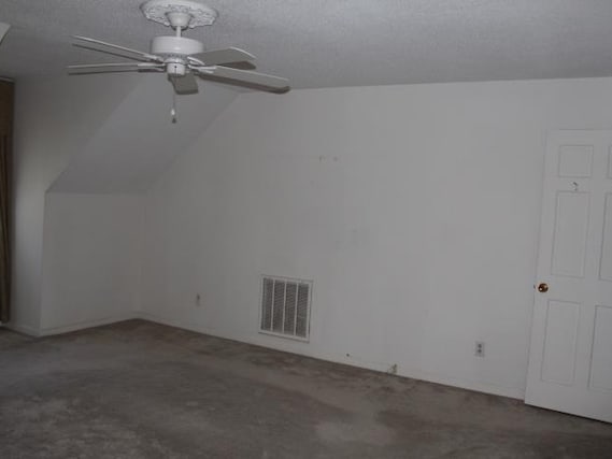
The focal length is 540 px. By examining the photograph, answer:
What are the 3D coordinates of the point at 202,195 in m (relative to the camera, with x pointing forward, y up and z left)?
(5.51, 0.35, 1.05)

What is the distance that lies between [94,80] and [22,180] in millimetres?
1311

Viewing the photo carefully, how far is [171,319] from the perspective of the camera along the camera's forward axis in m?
5.76

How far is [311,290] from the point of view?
16.1 ft

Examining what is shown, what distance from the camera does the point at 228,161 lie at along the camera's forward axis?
5.34 meters

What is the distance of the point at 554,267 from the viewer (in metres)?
3.85

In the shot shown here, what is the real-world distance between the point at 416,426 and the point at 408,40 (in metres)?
2.43

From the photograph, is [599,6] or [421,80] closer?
[599,6]

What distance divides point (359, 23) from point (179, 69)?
0.99 metres

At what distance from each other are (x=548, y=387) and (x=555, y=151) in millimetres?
1711

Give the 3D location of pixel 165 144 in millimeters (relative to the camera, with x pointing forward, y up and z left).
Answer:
(5346, 837, 1388)

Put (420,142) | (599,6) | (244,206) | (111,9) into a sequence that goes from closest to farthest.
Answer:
(599,6) → (111,9) → (420,142) → (244,206)

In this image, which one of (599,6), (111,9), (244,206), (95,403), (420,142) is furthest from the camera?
(244,206)

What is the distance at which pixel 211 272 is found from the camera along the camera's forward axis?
5477 millimetres

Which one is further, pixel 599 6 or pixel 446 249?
pixel 446 249

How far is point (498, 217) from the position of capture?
13.4 ft

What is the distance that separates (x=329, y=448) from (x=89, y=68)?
2.49 m

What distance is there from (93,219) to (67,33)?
2380 mm

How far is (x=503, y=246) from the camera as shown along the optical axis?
4.08 metres

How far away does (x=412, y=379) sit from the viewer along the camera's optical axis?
14.3 feet

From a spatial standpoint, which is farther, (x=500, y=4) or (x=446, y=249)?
(x=446, y=249)

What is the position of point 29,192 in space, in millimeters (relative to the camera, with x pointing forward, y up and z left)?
(5147, 345, 2607)

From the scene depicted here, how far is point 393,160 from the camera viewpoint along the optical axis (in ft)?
14.7
